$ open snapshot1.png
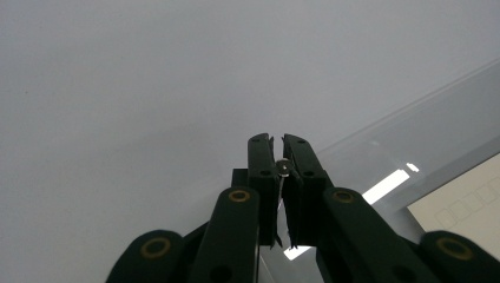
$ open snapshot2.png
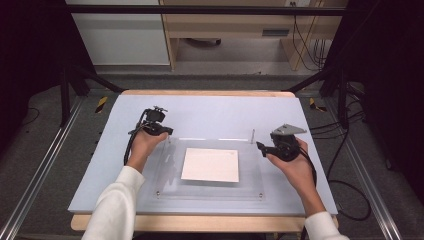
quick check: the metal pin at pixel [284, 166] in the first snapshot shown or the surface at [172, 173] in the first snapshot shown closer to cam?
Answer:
The metal pin at pixel [284, 166] in the first snapshot shown.
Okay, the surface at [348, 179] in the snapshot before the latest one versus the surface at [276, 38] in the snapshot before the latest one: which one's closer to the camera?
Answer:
The surface at [348, 179] in the snapshot before the latest one.
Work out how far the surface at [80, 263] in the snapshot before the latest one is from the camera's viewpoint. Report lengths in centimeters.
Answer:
12.1 cm.
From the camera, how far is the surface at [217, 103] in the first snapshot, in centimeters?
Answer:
15.4 cm.
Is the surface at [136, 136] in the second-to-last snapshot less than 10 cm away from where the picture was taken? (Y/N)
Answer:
N.
